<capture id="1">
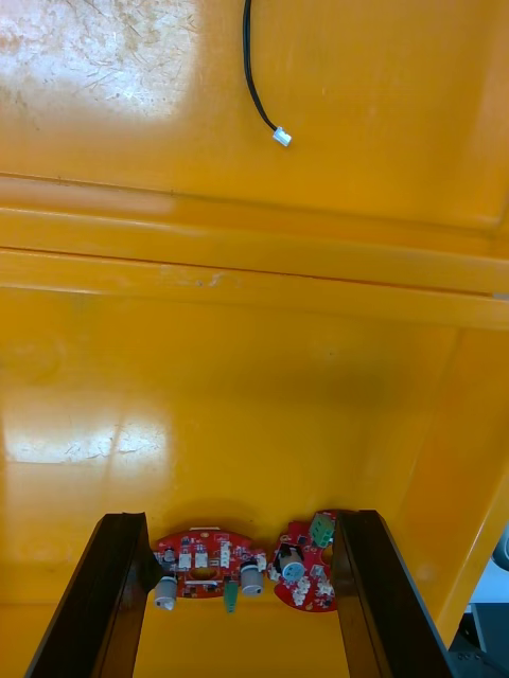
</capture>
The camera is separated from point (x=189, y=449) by twenty-seven centimetres.
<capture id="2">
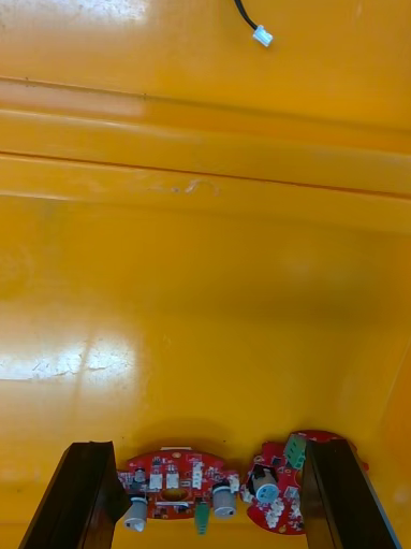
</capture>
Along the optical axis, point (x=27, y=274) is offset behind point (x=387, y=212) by seven centimetres.
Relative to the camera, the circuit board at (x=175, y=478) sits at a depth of twenty-nine centimetres.
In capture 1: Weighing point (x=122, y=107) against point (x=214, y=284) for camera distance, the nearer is point (x=214, y=284).
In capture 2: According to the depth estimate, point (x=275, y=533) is thirty-four centimetres from the camera.
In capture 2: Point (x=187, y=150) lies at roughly fifteen centimetres from the camera.
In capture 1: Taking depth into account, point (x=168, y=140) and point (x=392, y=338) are seventeen centimetres apart.
